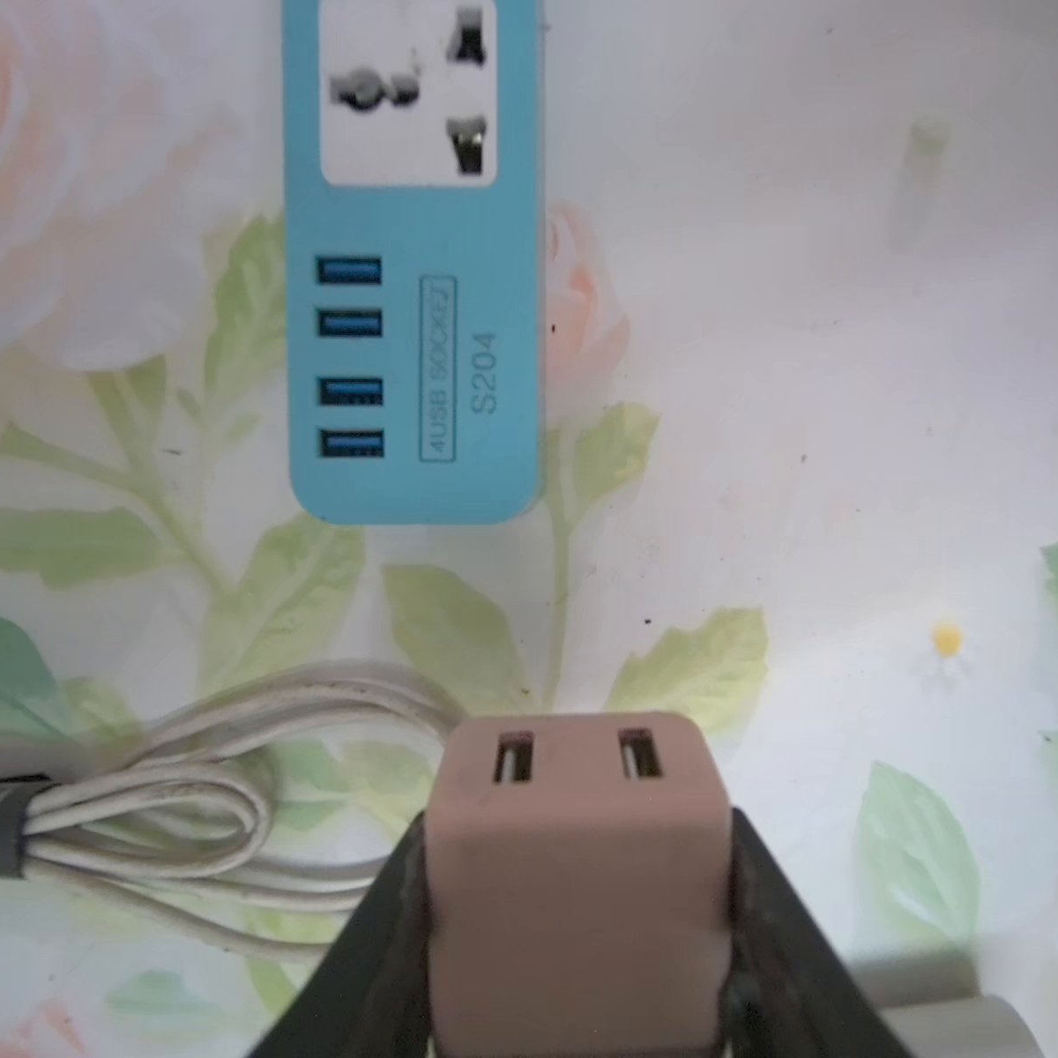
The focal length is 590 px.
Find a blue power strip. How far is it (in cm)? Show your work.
Pixel: (412, 145)
Edges: (287, 262), (541, 260)
Apparent size = √((541 − 287)² + (262 − 260)²) = 254 px
Physical size ≈ 4.9 cm
Depth = focal length × physical size ÷ apparent size = 590 × 4.9 ÷ 254 = 11.4 cm
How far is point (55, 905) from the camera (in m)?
0.149
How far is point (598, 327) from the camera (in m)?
0.147
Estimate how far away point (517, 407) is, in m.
0.117
